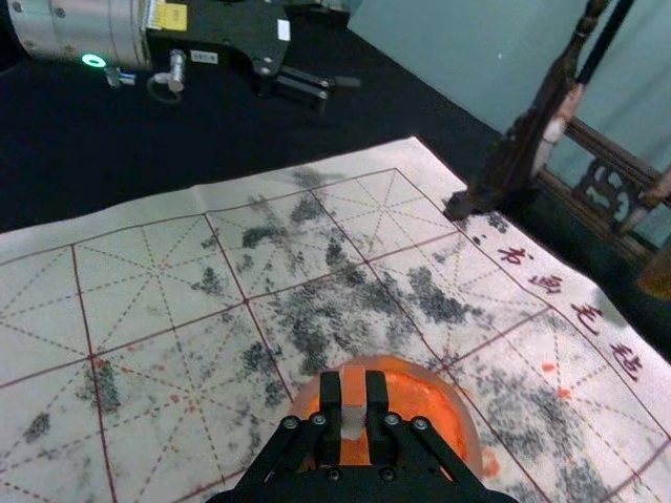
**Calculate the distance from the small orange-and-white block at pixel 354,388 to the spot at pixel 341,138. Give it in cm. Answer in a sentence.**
The small orange-and-white block at pixel 354,388 and the spot at pixel 341,138 are 33.4 cm apart.

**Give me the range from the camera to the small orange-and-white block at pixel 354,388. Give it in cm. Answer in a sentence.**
The small orange-and-white block at pixel 354,388 lies at roughly 15.6 cm from the camera.

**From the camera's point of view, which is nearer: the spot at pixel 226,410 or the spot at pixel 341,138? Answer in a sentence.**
Of the two, the spot at pixel 226,410 and the spot at pixel 341,138, the one nearest the camera is the spot at pixel 226,410.

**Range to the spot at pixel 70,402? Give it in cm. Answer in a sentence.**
The range from the camera to the spot at pixel 70,402 is 22.6 cm.

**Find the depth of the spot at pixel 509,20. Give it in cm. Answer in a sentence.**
The spot at pixel 509,20 is at a depth of 44.1 cm.

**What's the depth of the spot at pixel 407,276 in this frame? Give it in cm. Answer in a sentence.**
The spot at pixel 407,276 is at a depth of 31.5 cm.

